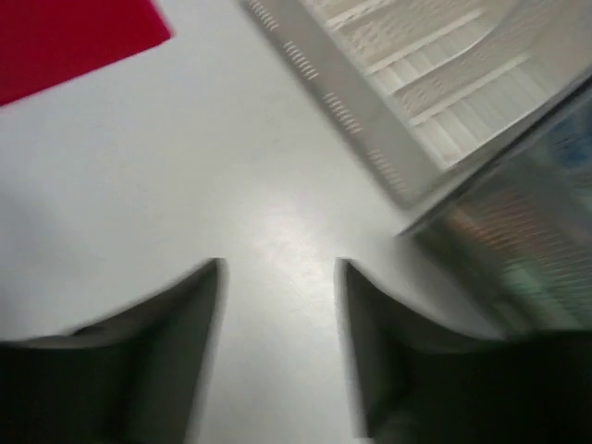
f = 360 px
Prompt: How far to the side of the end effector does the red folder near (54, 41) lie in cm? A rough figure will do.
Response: 27 left

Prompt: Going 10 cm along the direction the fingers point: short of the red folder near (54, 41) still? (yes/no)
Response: Yes

